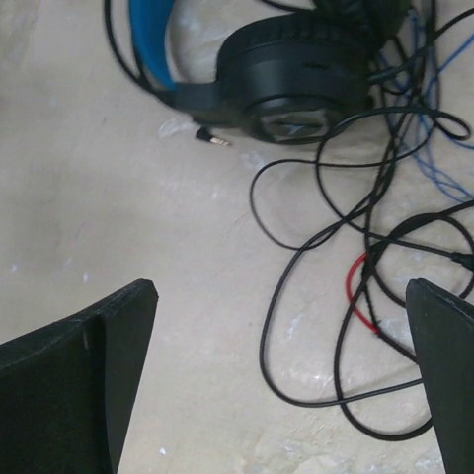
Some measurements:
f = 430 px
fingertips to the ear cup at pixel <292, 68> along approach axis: 148 millimeters.
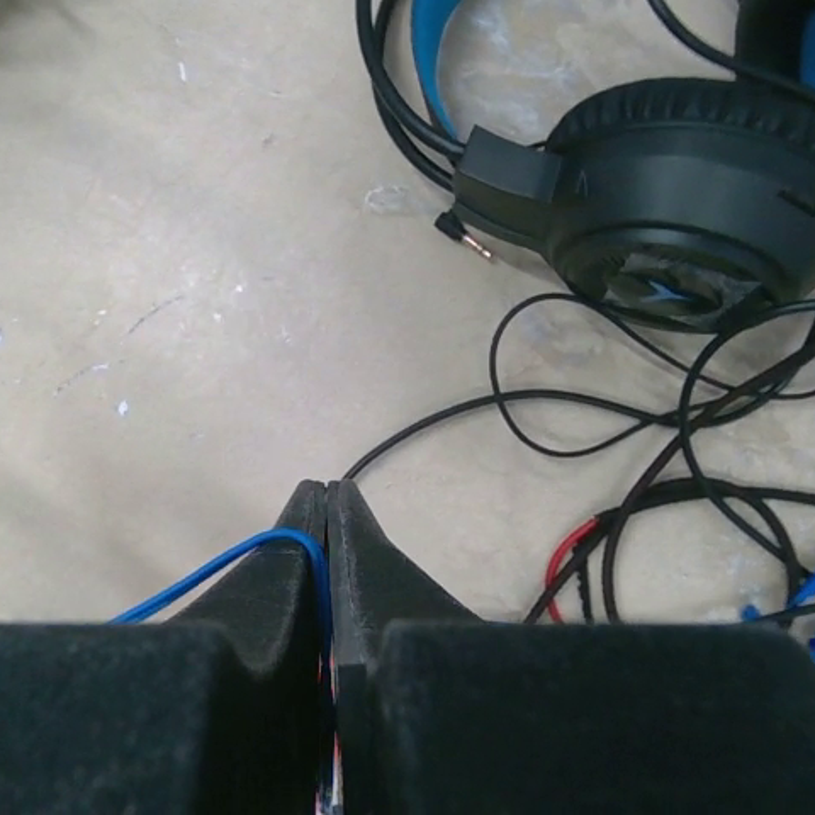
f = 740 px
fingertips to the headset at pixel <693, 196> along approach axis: 104 millimeters.
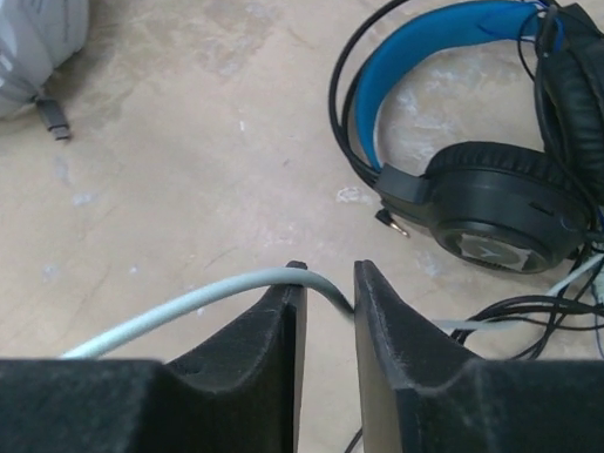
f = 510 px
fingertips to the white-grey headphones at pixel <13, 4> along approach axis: 304 millimeters.
